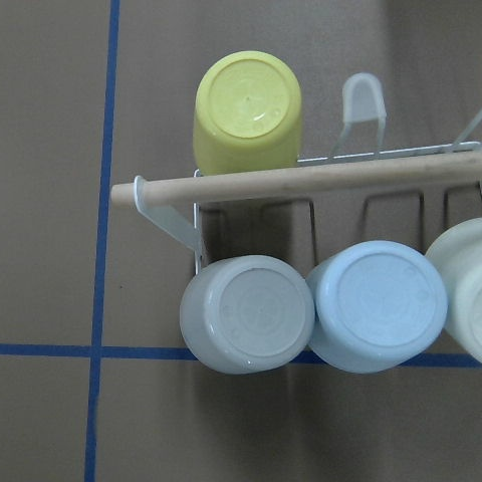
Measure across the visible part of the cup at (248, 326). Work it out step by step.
Actual size: about 5.6 cm
Opposite edges: (236, 258), (257, 371)
Size in pixels = sqrt((257 - 236)^2 + (371 - 258)^2) = 115 px
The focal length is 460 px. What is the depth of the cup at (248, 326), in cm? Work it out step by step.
Depth = focal length * actual size / size in pixels = 460 * 5.6 / 115 = 22.4 cm
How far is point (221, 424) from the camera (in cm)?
37.6
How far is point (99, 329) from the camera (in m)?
0.414
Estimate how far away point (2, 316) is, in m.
0.439
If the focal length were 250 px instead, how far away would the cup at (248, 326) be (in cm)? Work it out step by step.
Depth = focal length * actual size / size in pixels = 250 * 5.6 / 115 = 12.2 cm
